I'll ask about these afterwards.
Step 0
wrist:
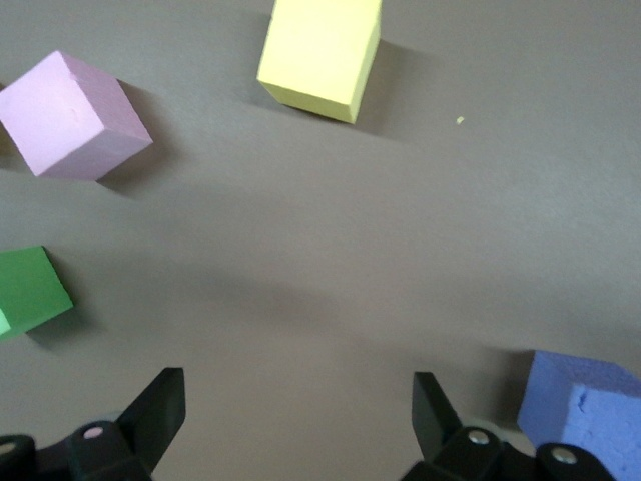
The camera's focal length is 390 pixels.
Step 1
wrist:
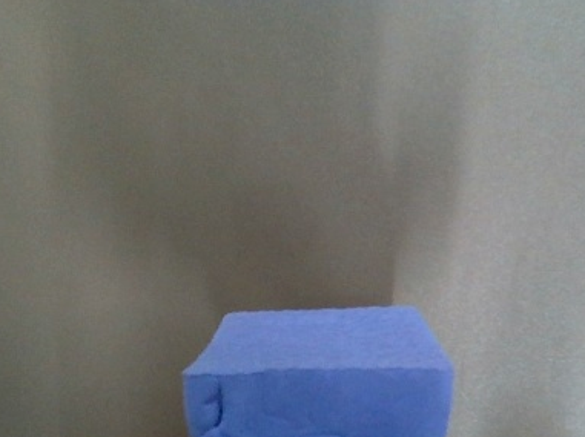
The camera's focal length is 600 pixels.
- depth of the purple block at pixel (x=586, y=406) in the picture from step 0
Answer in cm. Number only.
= 23.4
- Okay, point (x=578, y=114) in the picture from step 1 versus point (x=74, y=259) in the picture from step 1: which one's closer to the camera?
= point (x=578, y=114) in the picture from step 1
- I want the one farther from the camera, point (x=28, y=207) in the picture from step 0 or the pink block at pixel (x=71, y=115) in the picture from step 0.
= point (x=28, y=207) in the picture from step 0
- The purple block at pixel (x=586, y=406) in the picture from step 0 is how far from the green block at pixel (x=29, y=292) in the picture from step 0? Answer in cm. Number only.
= 40.3
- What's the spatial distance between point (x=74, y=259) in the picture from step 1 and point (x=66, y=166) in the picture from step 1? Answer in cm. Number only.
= 3.5
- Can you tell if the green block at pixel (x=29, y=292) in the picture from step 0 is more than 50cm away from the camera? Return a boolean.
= False
